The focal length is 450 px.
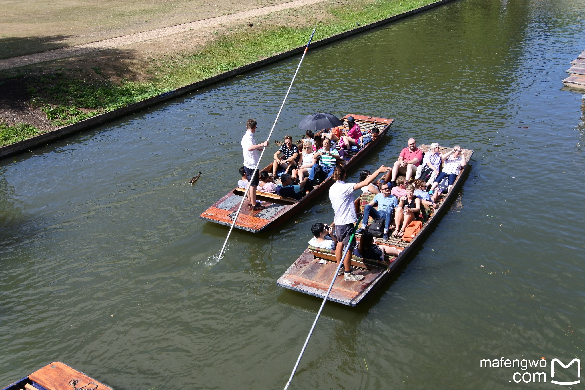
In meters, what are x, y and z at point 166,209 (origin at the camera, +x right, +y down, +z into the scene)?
(-3.57, 0.39, 12.82)

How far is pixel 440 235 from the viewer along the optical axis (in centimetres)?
1099

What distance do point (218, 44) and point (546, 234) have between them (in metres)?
23.7

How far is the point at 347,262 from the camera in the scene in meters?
8.87

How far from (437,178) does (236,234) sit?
5.64 metres

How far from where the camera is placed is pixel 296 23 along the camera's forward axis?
3397 cm

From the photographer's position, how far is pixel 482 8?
39.8 metres

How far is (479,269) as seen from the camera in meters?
9.72

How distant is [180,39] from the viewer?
28.8m

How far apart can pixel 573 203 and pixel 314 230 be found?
7141mm

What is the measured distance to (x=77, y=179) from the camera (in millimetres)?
15000

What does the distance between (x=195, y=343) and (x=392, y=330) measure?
3.62 metres

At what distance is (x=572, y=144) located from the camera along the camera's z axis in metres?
14.9

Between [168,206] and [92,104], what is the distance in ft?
35.3

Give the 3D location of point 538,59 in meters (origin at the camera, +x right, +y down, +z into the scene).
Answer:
(13.14, -7.22, 24.28)

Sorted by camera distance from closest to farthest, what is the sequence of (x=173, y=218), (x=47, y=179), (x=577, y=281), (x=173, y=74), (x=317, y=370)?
(x=317, y=370)
(x=577, y=281)
(x=173, y=218)
(x=47, y=179)
(x=173, y=74)

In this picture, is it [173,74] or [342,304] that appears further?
[173,74]

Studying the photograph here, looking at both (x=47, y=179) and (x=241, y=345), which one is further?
(x=47, y=179)

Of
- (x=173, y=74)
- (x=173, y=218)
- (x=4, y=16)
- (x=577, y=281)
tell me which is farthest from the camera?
(x=4, y=16)

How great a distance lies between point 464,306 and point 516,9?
3759 centimetres

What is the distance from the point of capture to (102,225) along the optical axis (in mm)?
12180

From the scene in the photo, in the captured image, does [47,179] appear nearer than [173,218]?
No

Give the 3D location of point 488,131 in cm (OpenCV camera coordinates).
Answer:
(716, -233, 1661)
